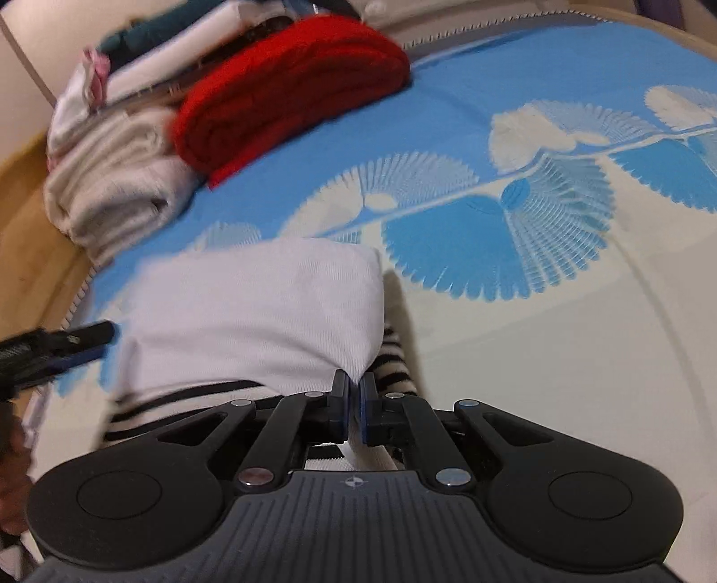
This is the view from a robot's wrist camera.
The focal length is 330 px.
Question: I'm checking: point (617, 250) further than 50 centimeters from the camera? Write 1 for yes and 0 for no.
Answer: 0

Question: Locate the bed and estimate the distance from the camera (centimeters).
Answer: (559, 323), 20.8 centimeters

Question: Tell me how far into the scene the folded red knit sits, measured from the camera. Measure in centimeters. Just the number.
Answer: 59.8

Question: Next, the distance between point (227, 130) and point (313, 66). Measure in centimeters. Just the number.
Answer: 24.4

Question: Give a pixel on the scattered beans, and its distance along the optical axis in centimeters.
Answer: Not found

